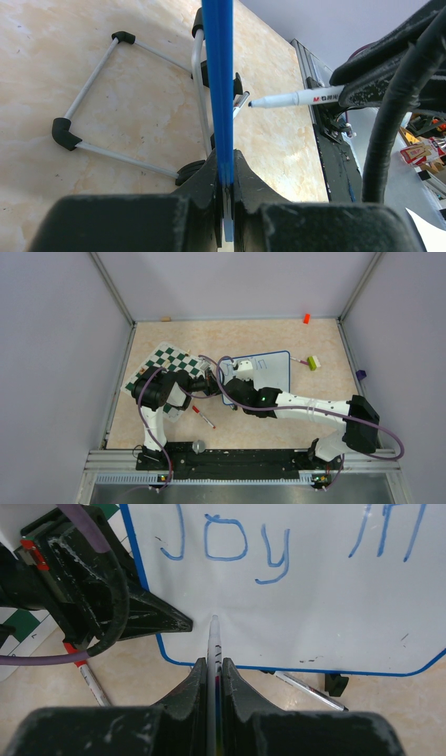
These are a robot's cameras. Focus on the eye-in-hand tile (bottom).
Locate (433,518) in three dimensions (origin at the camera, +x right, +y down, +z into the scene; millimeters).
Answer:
(134, -73, 144)

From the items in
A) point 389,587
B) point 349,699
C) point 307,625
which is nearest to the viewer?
point 389,587

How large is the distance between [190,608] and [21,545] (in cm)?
12.2

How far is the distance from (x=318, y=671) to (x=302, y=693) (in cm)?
4.0

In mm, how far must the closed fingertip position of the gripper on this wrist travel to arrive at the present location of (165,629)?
82

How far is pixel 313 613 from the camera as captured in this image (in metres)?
0.205

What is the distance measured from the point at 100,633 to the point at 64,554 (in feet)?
0.240

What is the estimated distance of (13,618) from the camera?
301 millimetres

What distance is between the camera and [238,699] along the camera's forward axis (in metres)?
0.080

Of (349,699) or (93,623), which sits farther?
(349,699)

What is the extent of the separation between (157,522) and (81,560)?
5.7 cm

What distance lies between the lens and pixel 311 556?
0.167 metres

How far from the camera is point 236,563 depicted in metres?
0.175

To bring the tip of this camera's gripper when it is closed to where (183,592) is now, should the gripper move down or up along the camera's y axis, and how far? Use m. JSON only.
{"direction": "up", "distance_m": 0.054}

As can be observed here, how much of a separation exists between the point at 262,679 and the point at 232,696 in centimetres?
21.1

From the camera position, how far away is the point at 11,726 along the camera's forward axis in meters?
0.287

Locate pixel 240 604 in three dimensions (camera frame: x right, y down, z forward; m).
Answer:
(0.015, -0.025, 0.203)

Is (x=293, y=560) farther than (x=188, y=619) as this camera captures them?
No

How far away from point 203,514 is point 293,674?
8.40 inches

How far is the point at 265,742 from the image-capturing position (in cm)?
3.1

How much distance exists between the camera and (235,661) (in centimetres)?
26.0

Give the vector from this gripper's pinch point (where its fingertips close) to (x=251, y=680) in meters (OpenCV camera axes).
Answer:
(0.040, 0.041, 0.137)

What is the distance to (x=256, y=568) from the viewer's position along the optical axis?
177 mm

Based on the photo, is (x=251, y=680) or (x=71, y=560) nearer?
(x=71, y=560)

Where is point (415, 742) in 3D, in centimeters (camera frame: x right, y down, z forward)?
(23.5, 13.6, 27.4)

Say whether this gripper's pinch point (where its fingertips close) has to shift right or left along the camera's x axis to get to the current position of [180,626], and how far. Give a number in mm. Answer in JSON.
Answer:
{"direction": "left", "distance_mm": 35}

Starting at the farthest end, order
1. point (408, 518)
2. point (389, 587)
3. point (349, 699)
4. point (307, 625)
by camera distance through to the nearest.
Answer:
point (349, 699), point (307, 625), point (389, 587), point (408, 518)
